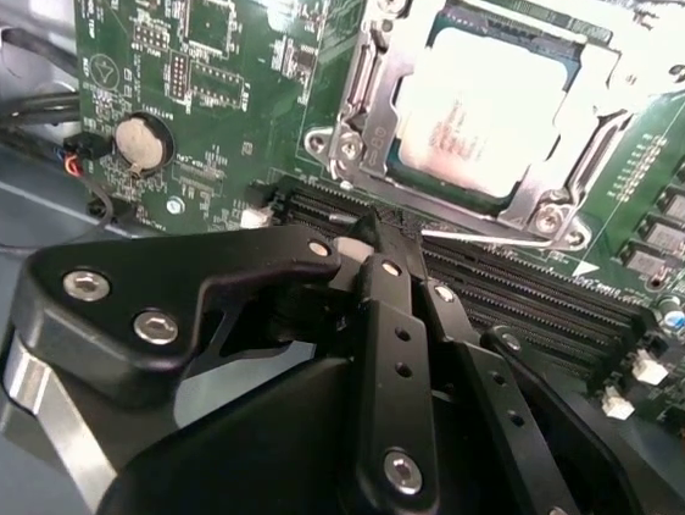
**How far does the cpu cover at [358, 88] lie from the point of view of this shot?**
roughly 0.15 m

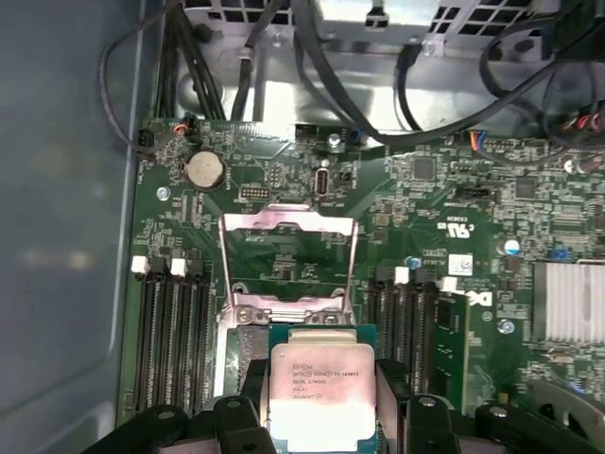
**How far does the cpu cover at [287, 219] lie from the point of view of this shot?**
roughly 0.21 m

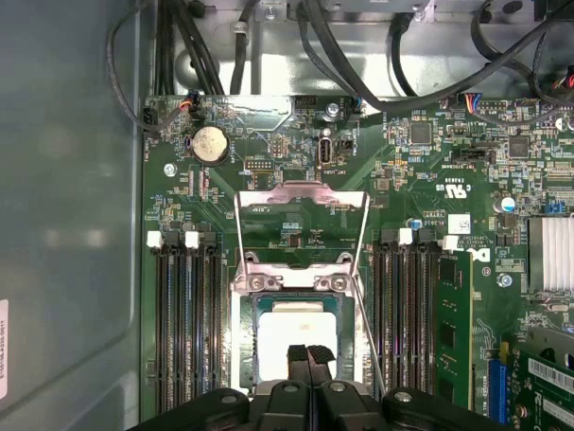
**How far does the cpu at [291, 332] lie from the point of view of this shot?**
roughly 0.21 m

